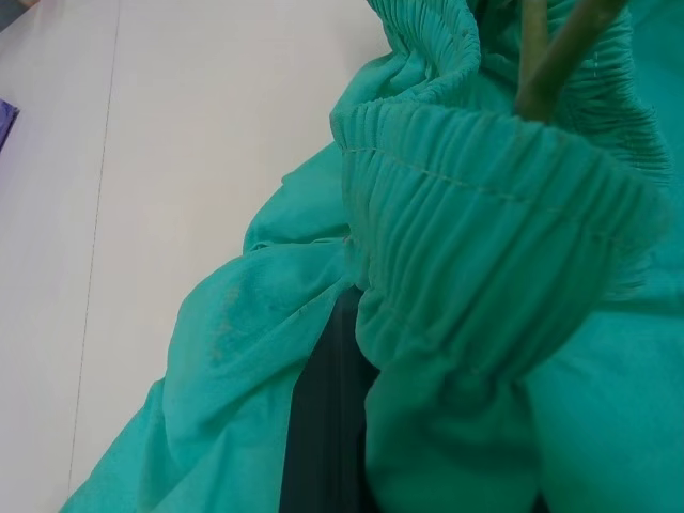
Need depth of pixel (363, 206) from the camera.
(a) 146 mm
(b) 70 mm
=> (b)
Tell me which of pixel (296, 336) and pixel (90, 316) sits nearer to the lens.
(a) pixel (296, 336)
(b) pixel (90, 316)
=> (a)
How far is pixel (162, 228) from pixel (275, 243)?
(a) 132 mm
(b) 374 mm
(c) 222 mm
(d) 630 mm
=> (a)
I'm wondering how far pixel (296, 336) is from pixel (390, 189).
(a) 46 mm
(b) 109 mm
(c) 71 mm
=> (a)
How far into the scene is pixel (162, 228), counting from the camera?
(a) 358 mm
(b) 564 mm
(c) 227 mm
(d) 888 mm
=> (c)
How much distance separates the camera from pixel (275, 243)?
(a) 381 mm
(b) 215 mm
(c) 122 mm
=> (c)
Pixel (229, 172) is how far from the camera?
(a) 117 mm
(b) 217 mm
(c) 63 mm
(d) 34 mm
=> (b)
